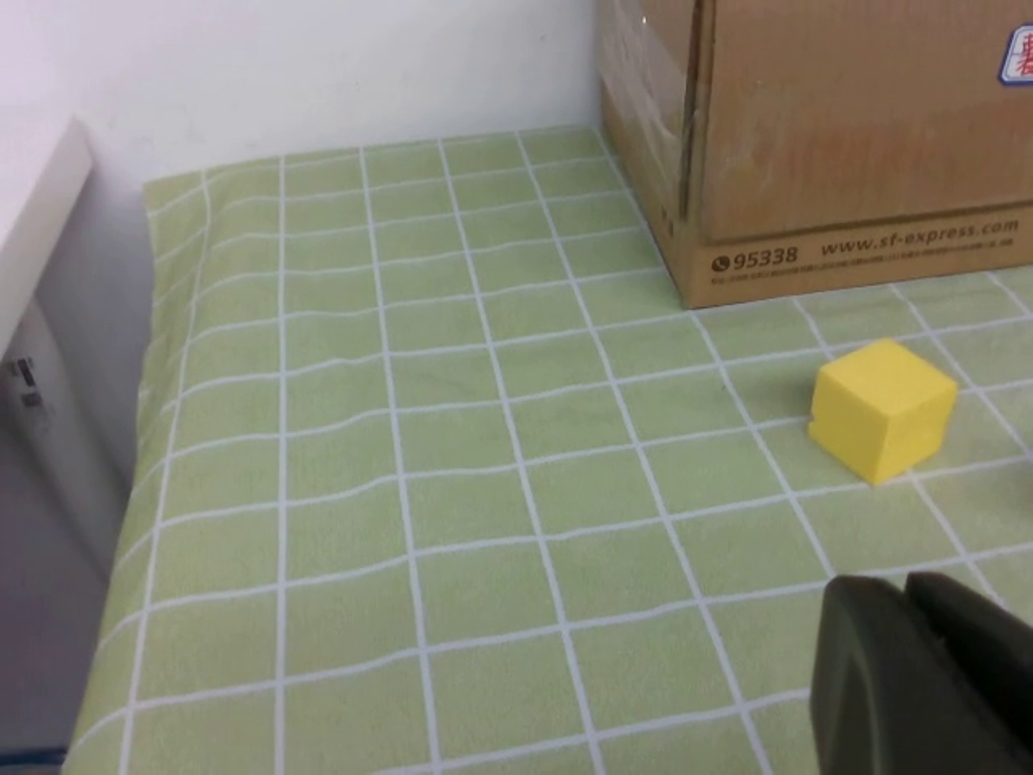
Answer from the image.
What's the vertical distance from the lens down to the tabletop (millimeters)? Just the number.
281

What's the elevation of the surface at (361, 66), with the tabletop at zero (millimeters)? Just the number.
47

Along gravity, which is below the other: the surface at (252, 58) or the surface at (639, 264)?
surface at (639, 264)

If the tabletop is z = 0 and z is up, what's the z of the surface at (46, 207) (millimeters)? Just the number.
19

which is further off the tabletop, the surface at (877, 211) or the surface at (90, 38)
surface at (90, 38)

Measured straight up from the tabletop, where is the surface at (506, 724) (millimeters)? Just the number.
0

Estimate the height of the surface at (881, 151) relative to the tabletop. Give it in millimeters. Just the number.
78

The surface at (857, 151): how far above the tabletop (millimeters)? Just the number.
79

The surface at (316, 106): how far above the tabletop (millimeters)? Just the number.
24

